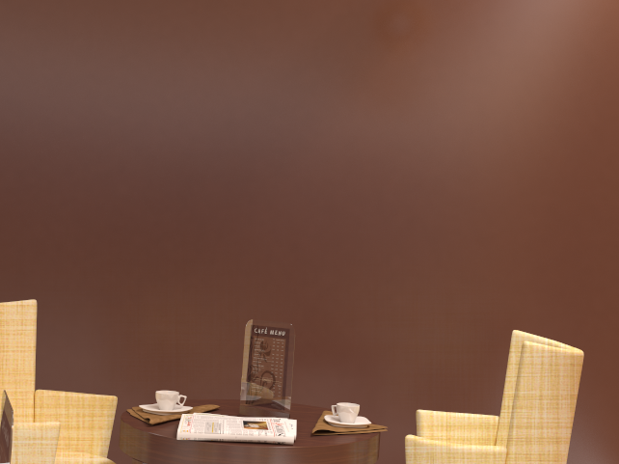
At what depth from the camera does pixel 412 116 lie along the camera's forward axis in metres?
4.34

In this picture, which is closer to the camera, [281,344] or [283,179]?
[281,344]

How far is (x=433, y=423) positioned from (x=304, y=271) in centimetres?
127

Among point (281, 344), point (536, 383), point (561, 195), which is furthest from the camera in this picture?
point (561, 195)

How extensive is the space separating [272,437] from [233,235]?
200 centimetres

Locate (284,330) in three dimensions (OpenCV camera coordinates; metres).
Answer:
(-0.08, 0.34, 2.91)

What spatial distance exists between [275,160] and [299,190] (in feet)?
0.65

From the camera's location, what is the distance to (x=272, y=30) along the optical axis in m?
4.43

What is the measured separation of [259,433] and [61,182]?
2.37 m

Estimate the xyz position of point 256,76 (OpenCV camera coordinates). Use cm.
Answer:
(-27, -80, 442)

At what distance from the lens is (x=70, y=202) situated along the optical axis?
4.39m

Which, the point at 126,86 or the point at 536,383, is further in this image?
the point at 126,86

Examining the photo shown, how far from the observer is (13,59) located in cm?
441

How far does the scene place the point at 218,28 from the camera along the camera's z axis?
4.44m

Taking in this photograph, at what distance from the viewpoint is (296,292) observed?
4.35 metres

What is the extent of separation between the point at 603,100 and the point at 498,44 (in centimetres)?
59

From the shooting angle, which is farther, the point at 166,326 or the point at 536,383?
the point at 166,326

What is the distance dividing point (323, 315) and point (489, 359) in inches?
33.7

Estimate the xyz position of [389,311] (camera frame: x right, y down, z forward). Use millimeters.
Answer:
(402, 400, 4303)

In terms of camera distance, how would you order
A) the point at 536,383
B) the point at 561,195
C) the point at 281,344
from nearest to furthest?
the point at 536,383
the point at 281,344
the point at 561,195

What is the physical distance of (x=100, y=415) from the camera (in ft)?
10.5

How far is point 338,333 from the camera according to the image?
4322 mm

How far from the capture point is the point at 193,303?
14.4 ft
